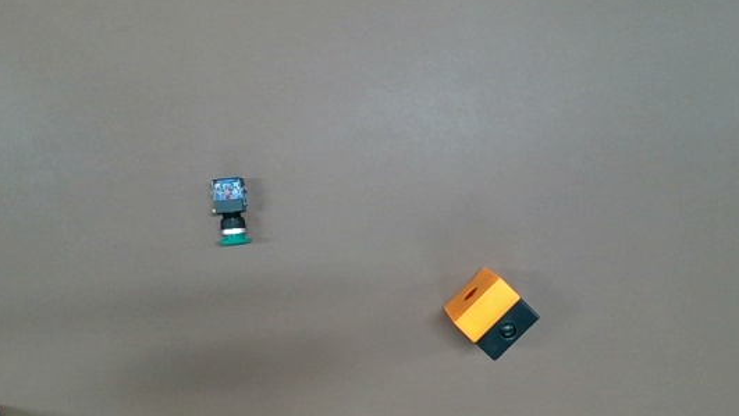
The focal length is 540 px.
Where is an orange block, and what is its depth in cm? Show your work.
Position in the image: (482, 302)
Opposite edges: (458, 327), (504, 281)
Apparent size = sqrt((504 - 458)^2 + (327 - 281)^2) = 65 px
Actual size: about 7.2 cm
Depth = focal length * actual size / apparent size = 540 * 7.2 / 65 = 59.8 cm
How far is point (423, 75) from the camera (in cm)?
63.6
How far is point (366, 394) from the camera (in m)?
0.683
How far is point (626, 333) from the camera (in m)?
0.675
